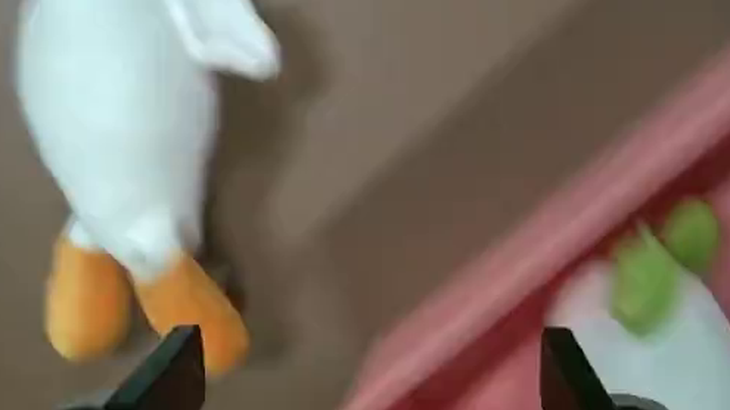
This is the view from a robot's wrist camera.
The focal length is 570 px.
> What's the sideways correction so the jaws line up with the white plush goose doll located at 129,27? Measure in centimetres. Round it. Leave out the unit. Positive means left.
13
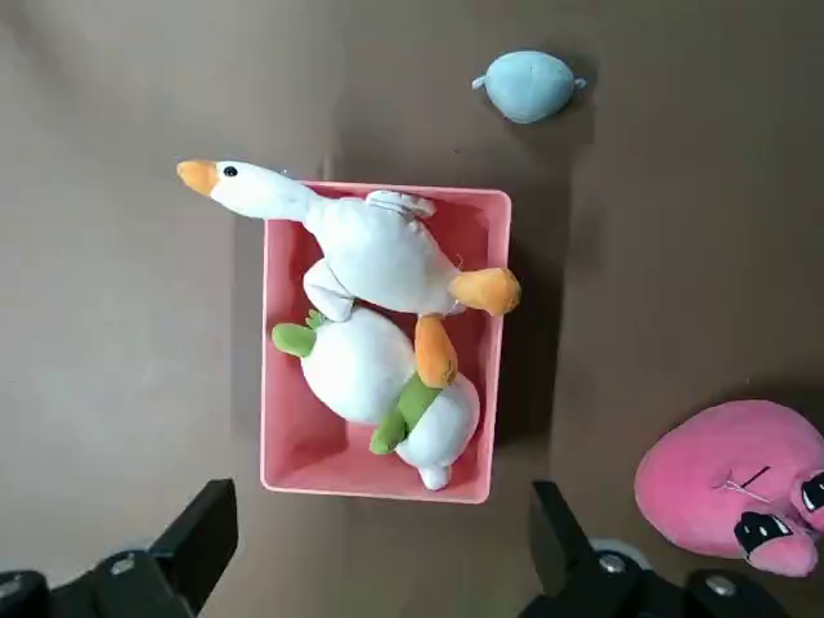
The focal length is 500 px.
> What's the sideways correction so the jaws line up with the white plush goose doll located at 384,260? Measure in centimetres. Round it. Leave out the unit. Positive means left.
2
